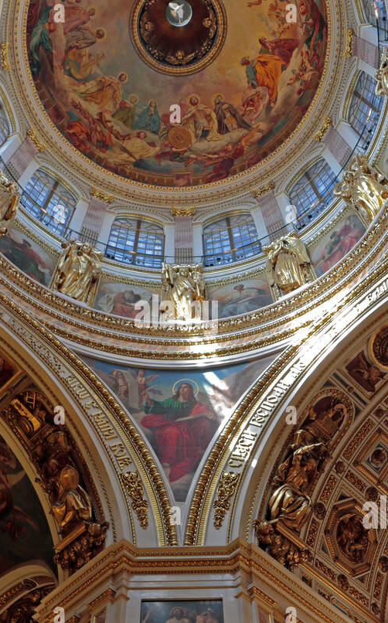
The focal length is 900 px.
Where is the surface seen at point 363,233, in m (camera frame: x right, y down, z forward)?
(3.49, -1.59, 18.71)

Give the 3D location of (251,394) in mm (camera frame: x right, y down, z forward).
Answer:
(1099, 1589, 17174)

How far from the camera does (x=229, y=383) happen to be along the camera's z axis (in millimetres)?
17893

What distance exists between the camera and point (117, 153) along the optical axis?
2418cm

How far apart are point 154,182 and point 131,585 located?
503 inches

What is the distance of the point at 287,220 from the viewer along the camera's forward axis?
862 inches

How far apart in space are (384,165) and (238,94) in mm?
7026

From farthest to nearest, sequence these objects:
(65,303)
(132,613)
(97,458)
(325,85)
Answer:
(325,85)
(65,303)
(97,458)
(132,613)

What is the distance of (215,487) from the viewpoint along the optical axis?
625 inches

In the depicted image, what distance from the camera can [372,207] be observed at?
18.6 meters

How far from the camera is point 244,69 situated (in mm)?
24676

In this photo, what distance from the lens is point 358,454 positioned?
17.6 meters

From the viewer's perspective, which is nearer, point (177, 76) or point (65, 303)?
point (65, 303)

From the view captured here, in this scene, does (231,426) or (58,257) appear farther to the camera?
(58,257)

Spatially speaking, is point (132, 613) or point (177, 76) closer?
point (132, 613)

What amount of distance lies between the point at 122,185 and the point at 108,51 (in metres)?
3.89

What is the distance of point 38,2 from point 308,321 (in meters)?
11.0

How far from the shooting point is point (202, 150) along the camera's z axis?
24.6 metres

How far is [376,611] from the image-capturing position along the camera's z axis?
17237 millimetres

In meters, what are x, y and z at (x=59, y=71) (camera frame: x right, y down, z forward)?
(-3.51, -6.27, 23.82)

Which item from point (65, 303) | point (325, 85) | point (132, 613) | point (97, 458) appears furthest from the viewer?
point (325, 85)

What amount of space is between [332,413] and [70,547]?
5.52m

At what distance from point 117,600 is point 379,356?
22.3ft
